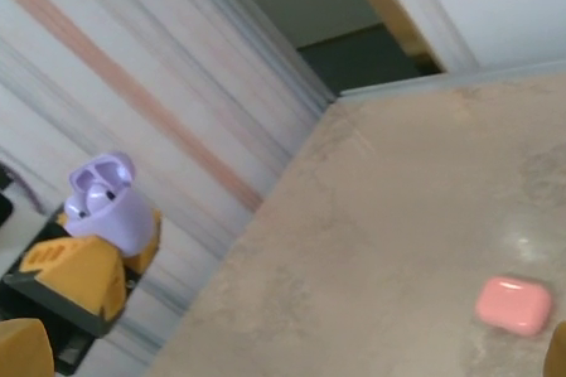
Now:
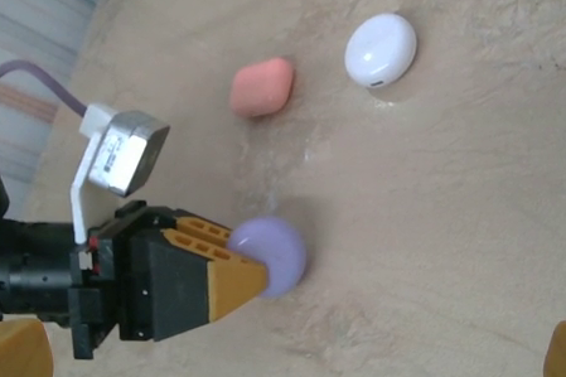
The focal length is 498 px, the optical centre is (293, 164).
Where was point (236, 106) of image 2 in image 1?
[483, 311]
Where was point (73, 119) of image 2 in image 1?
[278, 220]
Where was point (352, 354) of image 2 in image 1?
out of view
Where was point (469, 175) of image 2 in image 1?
out of view
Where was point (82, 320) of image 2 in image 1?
moved
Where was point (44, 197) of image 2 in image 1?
[234, 282]
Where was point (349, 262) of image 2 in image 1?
out of view
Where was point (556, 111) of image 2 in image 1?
out of view
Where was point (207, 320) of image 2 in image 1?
out of view
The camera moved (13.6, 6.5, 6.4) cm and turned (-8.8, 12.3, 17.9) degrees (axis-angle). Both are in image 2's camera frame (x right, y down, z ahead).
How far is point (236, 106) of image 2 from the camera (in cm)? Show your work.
In image 1: (483, 311)
Lens distortion: small
Without the rotation = (483, 311) rotated by (8.8, -12.3, -17.9) degrees = (388, 182)
Shift in x = 388 - 236 = 152 px
Pixels from centre = 388 - 293 = 95 px
Depth = (focal length * move right - pixels from centre * move ahead) / shift = (498 * 13.6 - 95 * 6.4) / 152 = (6772.8 - 608) / 152 = 6164.8 / 152 = 40.6 cm
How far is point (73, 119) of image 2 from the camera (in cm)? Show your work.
In image 1: (278, 220)
Lens distortion: small
Without the rotation = (278, 220) rotated by (8.8, -12.3, -17.9) degrees = (177, 164)
Shift in x = 177 - 73 = 104 px
Pixels from centre = 177 - 293 = -116 px
Depth = (focal length * move right - pixels from centre * move ahead) / shift = (498 * 13.6 - (-116) * 6.4) / 104 = (6772.8 - (-742.4)) / 104 = 7515.2 / 104 = 72.3 cm
